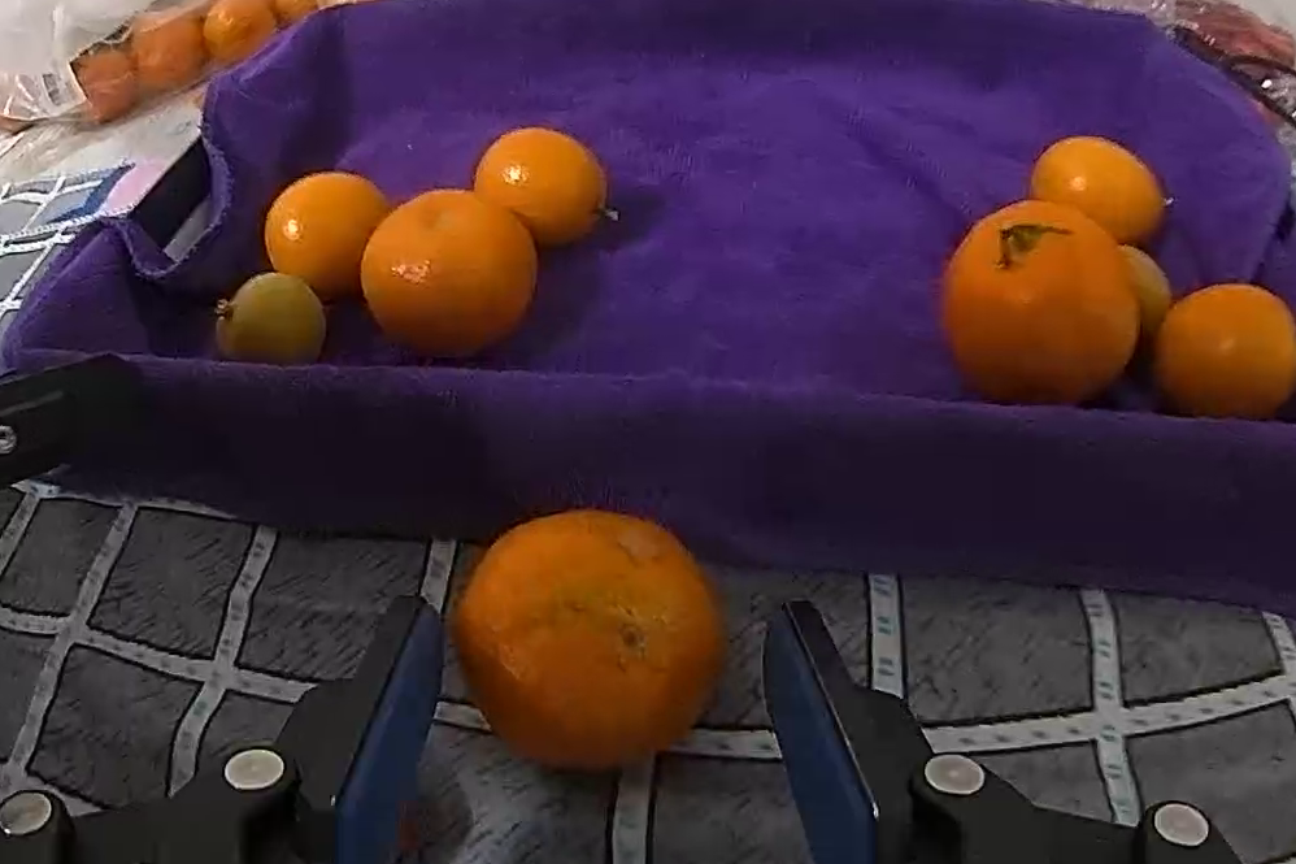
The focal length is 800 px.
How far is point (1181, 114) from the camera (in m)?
0.193
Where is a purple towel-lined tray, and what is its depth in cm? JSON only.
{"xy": [891, 109], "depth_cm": 23.8}
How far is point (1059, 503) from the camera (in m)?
0.119
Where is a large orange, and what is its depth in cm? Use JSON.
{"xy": [587, 625], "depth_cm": 11.1}
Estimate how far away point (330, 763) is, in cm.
7.8
